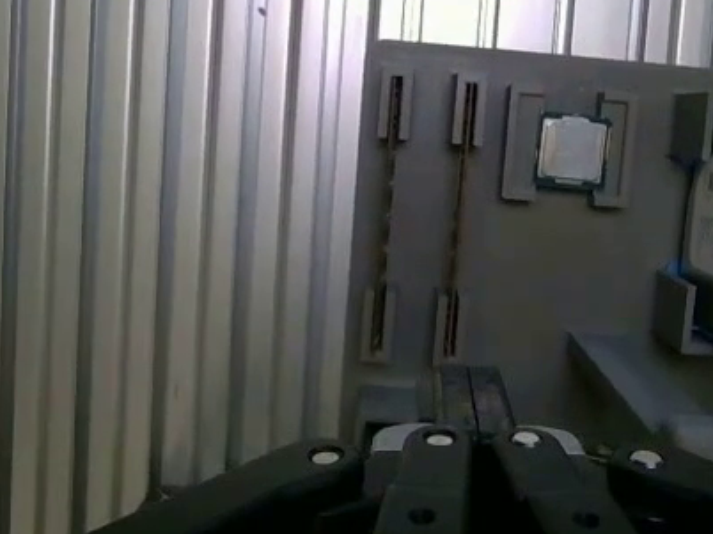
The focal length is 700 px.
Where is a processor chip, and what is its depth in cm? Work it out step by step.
Pixel: (575, 142)
Opposite edges: (569, 187), (576, 116)
Size in pixels = sqrt((576 - 569)^2 + (187 - 116)^2) = 71 px
Real size ≈ 3.5 cm
Distance = focal length * real size / size in pixels = 700 * 3.5 / 71 = 34.5 cm
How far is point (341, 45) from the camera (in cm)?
35.9
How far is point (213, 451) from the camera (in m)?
0.369
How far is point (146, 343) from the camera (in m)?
0.364
